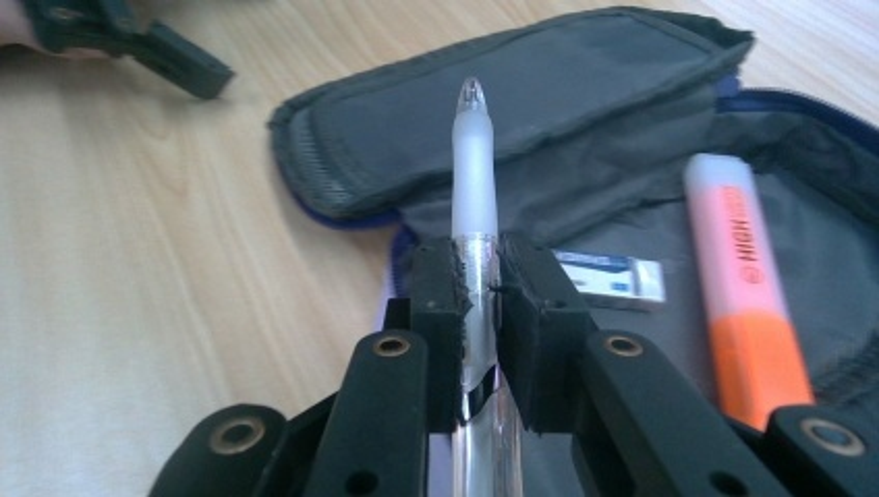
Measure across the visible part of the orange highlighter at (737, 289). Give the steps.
Physical size: about 2.7 cm
Edge pixels: (703, 299), (779, 278)
Size in the image = sqrt((779 - 703)^2 + (299 - 278)^2) = 79 px
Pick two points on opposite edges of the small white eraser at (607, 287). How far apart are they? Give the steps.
Physical size: about 1.7 cm
Edge pixels: (606, 304), (611, 258)
Size in the image = sqrt((611 - 606)^2 + (304 - 258)^2) = 46 px
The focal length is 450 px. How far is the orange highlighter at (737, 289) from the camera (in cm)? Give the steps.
Depth = focal length * physical size / size in the image = 450 * 2.7 / 79 = 15.4 cm
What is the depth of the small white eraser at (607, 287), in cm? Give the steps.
Depth = focal length * physical size / size in the image = 450 * 1.7 / 46 = 16.6 cm
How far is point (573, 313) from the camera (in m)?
0.073
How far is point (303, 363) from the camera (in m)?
0.166
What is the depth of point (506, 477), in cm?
8.1
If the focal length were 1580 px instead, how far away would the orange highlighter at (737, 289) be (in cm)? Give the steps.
Depth = focal length * physical size / size in the image = 1580 * 2.7 / 79 = 54.0 cm
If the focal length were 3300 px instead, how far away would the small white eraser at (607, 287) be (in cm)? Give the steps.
Depth = focal length * physical size / size in the image = 3300 * 1.7 / 46 = 122.0 cm
